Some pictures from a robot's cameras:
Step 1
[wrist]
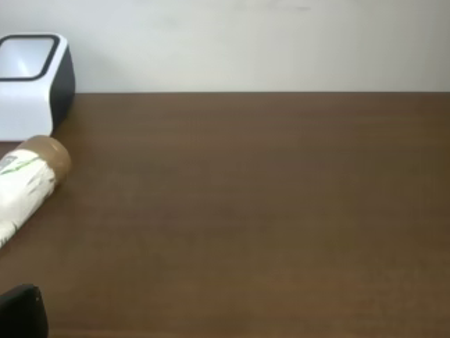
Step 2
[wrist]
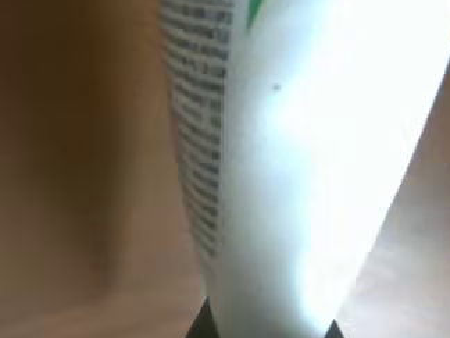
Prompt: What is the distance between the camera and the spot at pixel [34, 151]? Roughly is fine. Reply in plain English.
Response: 160 mm or so.

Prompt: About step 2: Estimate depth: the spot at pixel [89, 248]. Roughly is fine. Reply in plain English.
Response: The spot at pixel [89, 248] sits about 175 mm away.

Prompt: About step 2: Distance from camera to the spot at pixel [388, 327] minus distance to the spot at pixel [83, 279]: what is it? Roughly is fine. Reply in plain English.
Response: By about 46 mm.

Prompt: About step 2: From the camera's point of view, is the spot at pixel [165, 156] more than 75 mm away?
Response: Yep.

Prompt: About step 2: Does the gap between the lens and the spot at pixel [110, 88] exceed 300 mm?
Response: Nope.

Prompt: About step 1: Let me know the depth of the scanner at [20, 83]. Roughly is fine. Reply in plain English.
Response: Close to 504 mm.

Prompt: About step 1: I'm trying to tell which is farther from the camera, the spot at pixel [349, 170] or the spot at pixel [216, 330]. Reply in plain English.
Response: I think the spot at pixel [349, 170].

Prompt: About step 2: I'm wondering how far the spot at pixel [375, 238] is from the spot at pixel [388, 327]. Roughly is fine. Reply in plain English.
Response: Close to 52 mm.

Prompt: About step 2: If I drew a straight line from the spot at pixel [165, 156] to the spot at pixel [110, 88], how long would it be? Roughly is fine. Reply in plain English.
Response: Estimated: 32 mm.

